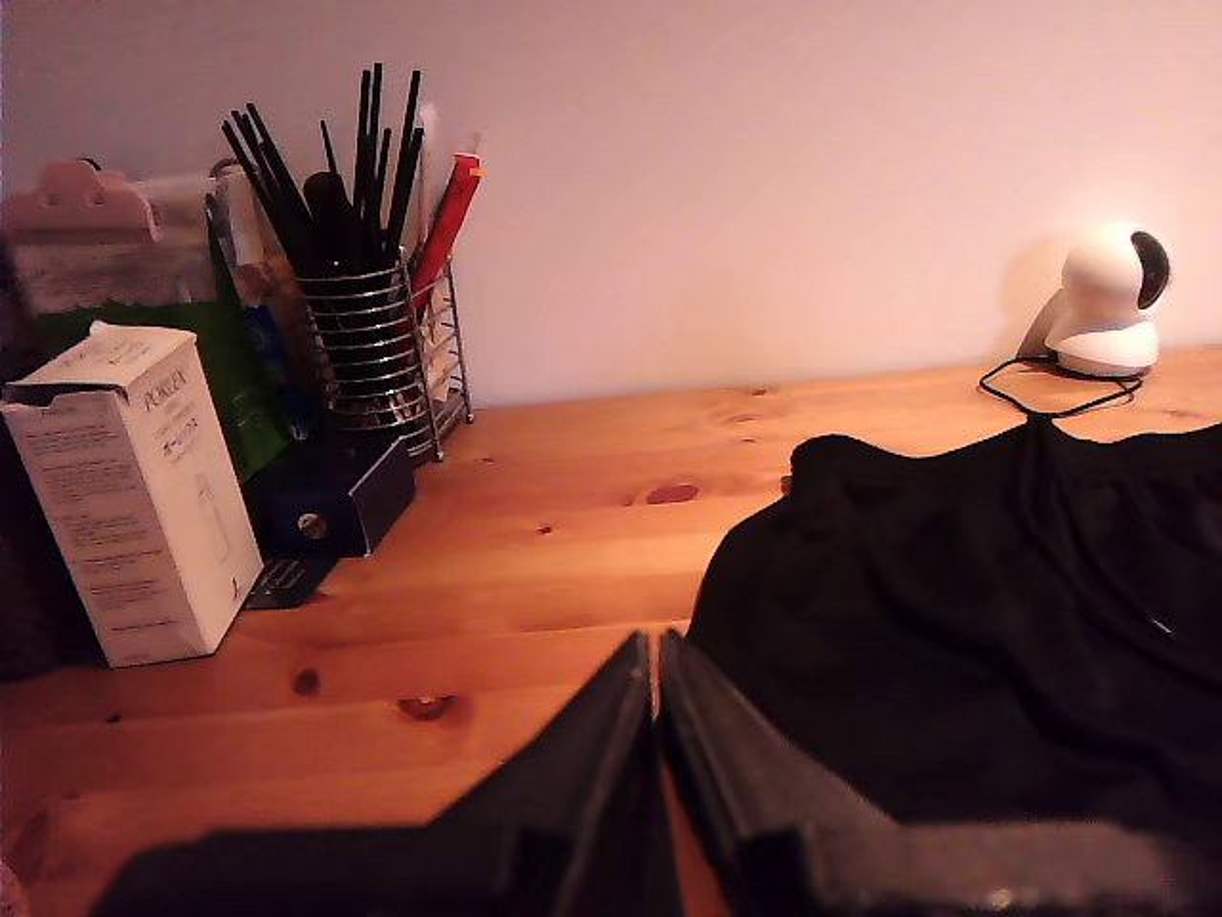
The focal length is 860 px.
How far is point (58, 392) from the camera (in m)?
0.391
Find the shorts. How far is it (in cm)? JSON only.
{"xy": [993, 612], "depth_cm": 40.9}
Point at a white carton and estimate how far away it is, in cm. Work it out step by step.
Pixel: (134, 497)
Edge pixels: (87, 337), (182, 658)
Size in pixels = √((182 − 87)² + (658 − 337)²) = 335 px
Physical size ≈ 17.0 cm
Distance from the camera = focal length × physical size / size in pixels = 860 × 17.0 / 335 = 43.6 cm
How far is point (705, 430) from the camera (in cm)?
67.4
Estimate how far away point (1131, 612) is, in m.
0.406
